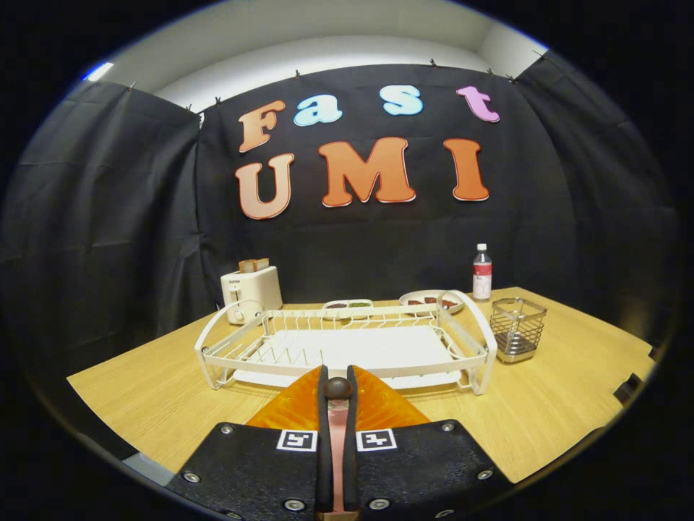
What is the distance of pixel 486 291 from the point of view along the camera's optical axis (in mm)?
600

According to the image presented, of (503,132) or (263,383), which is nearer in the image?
(263,383)

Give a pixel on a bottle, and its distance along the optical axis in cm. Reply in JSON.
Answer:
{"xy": [483, 271], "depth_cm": 60.0}

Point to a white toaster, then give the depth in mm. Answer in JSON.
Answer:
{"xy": [251, 293], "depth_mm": 578}

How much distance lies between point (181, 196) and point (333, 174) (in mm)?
745

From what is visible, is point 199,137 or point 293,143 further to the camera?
point 199,137

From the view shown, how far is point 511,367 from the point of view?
256mm

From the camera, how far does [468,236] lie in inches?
30.96

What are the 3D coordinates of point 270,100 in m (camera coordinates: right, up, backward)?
(-0.369, 0.935, -0.880)

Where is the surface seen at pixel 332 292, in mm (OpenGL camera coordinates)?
(-53, -141, -898)

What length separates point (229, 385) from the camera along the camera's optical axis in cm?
28.5

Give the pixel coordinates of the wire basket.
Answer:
[517,328]

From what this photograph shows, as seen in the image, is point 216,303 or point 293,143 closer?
point 293,143

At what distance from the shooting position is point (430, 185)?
2.612ft

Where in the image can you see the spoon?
(337, 427)

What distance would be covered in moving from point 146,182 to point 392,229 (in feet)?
3.61

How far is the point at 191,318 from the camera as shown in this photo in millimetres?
861

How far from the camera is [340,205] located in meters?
0.86

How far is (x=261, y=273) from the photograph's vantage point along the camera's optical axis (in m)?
0.62

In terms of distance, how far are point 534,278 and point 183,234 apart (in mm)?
1537

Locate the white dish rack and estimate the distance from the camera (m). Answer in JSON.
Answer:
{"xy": [343, 346], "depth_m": 0.426}

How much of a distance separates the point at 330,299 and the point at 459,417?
0.74 m

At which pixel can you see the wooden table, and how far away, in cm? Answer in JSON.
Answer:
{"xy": [155, 391], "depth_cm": 22.7}
